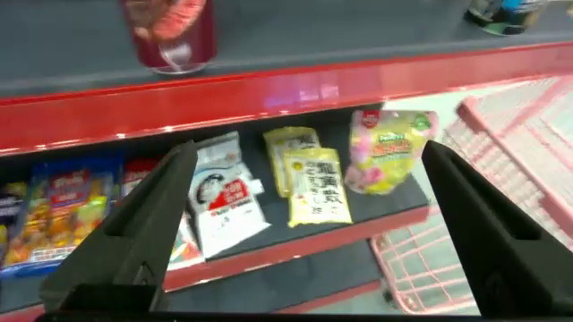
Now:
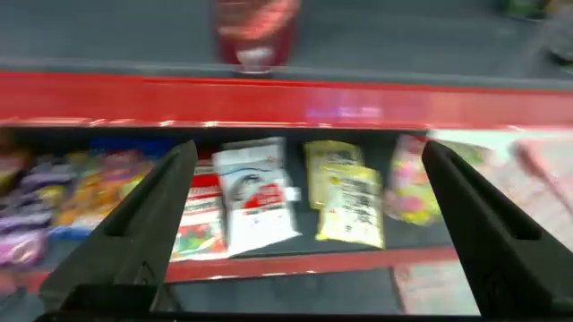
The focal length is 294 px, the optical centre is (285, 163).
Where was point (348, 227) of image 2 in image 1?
[318, 209]
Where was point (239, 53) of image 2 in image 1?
[165, 54]
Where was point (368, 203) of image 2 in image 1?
[333, 182]
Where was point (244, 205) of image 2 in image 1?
[211, 206]
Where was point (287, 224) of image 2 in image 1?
[258, 217]
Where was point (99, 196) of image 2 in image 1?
[54, 224]
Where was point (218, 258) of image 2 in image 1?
[195, 263]
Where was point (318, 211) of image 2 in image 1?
[287, 199]
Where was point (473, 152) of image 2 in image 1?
[423, 118]
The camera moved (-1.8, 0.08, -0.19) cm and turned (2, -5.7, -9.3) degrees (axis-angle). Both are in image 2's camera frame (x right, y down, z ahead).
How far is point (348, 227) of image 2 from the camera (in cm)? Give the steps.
Same point in image 1: (318, 209)
Lens distortion: small
With the camera's turn undone = (318, 209) rotated by (-2, 5.7, 9.3) degrees = (339, 228)
Shift in x = 339 - 348 = -9 px, too small to triangulate
Estimated depth ~ 61.0 cm
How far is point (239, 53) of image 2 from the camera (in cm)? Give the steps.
Same point in image 1: (165, 54)
Lens distortion: small
With the camera's turn undone = (165, 54) rotated by (-2, 5.7, 9.3) degrees = (216, 54)
Shift in x = 216 - 239 = -23 px
Pixels from centre = 216 - 285 = -69 px
Depth = (focal length * move right - pixels from centre * move ahead) / shift = (294 * (-1.8) - (-69) * (-0.19)) / (-23) = (-529.2 - 13.11) / (-23) = -542.31 / (-23) = 23.6 cm
